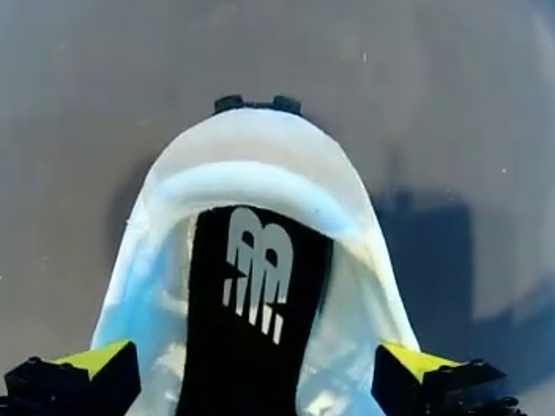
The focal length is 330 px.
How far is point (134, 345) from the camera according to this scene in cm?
9.3

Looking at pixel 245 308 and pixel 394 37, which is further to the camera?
pixel 394 37

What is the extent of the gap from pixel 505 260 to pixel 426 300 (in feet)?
0.222

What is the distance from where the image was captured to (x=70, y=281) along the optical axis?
0.175 metres

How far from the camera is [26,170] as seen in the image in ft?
0.565

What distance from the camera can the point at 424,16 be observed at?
0.182 metres

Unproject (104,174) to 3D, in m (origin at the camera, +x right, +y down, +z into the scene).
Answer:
(-0.100, -0.021, 0.175)

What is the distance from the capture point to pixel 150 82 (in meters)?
0.175

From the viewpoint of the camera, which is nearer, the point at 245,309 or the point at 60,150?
the point at 245,309

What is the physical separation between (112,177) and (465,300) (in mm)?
231

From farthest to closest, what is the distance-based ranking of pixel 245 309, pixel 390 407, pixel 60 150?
pixel 60 150
pixel 245 309
pixel 390 407

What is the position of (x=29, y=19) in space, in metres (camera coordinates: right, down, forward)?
(-0.184, -0.146, 0.169)

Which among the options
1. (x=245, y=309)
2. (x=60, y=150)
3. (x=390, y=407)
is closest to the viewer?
(x=390, y=407)

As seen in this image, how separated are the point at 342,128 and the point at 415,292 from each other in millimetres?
105

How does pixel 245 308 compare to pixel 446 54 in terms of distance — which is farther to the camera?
pixel 446 54

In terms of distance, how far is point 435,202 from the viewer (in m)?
0.184

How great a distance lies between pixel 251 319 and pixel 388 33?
18.3cm

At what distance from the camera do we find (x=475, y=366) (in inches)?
2.78

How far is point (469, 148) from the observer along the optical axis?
185 mm

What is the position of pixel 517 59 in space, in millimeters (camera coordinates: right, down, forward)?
(184, -114, 186)

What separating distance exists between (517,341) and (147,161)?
28.6 cm

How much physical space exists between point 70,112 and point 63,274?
0.102 meters

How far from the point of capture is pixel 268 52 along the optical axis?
0.178m
